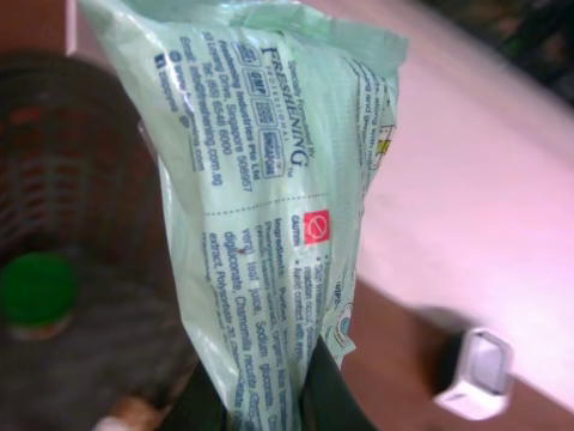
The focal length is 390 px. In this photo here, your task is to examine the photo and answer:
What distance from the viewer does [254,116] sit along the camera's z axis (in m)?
0.072

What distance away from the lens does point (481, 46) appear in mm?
425

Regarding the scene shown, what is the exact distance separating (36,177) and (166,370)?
0.257 meters

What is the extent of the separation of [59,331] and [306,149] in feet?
1.435

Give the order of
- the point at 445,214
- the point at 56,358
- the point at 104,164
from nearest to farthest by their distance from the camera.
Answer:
the point at 104,164, the point at 56,358, the point at 445,214

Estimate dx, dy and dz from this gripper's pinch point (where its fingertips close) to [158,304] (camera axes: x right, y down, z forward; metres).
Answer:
(-0.160, 0.080, 0.396)

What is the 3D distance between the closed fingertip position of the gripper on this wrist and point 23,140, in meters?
0.342

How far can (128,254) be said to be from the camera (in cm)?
47.4

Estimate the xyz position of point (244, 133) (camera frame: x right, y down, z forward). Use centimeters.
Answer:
(-0.8, -1.5, 7.1)

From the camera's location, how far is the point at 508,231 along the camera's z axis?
1.832 ft

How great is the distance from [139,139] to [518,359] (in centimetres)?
75.7

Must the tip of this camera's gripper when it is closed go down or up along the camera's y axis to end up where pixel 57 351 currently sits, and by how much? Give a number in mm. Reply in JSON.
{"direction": "down", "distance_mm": 115}

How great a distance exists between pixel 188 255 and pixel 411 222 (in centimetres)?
57.3

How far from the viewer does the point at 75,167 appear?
381 millimetres

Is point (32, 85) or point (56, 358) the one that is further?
point (56, 358)

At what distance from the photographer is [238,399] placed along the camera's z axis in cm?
7.0

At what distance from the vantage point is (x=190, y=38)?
69mm

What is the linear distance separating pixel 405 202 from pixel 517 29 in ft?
0.837

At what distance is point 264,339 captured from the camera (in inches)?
2.83

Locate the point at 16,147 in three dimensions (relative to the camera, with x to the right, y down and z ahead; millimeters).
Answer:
(-237, -59, 328)

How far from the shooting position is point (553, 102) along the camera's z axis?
1.430 ft

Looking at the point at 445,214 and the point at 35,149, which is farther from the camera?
the point at 445,214

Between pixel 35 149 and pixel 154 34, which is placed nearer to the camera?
pixel 154 34

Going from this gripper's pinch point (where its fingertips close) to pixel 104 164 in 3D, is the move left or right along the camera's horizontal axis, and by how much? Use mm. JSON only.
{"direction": "left", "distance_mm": 176}

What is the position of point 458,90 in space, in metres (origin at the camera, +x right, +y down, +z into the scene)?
(0.199, -0.146, 0.459)

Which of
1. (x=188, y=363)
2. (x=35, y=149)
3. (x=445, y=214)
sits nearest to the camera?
(x=35, y=149)

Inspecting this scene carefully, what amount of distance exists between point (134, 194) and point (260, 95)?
35.9 cm
